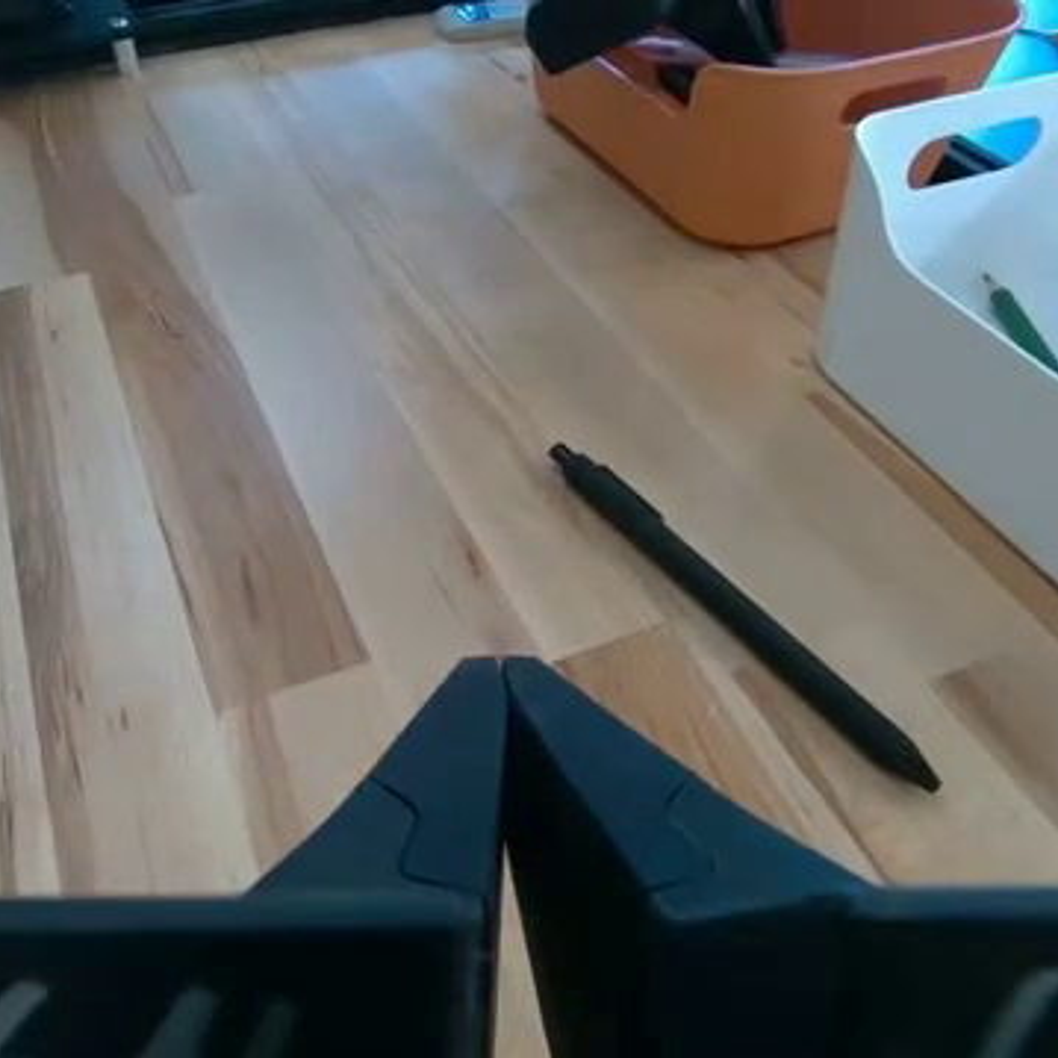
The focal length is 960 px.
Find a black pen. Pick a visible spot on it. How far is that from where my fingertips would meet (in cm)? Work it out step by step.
Where the fingertips would meet: at (511, 695), depth ≈ 10.9 cm
Black pen: at (867, 732), depth ≈ 23.7 cm
Forward = object depth − fingertip depth = 23.7 − 10.9 = 12.8 cm
Right of the fingertips ≈ 10.1 cm
Down from the fingertips ≈ 3.1 cm
Total distance = √(forward² + right² + down²) = √(12.8² + 10.1² + 3.1²) = 16.6 cm
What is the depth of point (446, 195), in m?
0.43
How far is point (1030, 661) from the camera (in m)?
0.26
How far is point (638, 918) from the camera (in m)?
0.06
